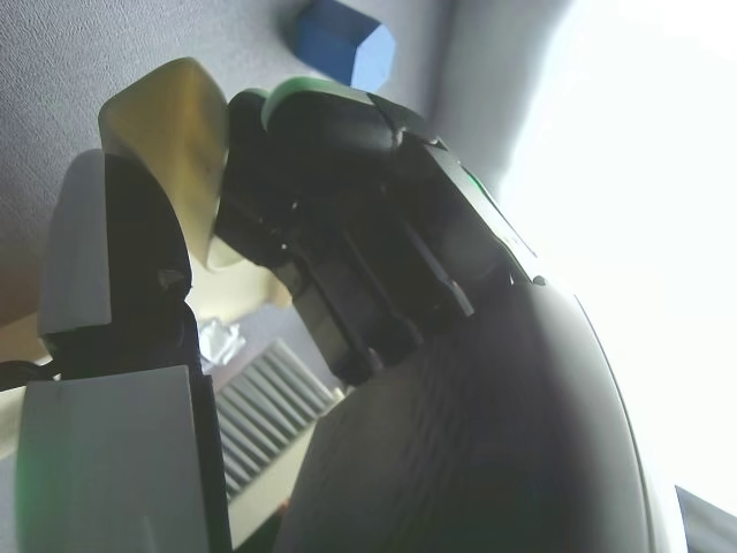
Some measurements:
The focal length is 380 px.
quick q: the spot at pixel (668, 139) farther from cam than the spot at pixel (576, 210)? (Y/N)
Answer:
N.
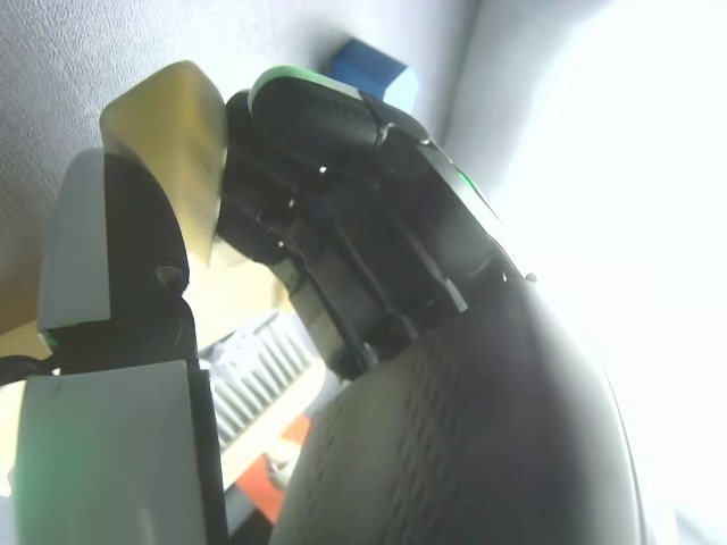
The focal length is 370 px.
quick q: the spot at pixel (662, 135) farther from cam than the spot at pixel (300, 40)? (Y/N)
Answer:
Y.
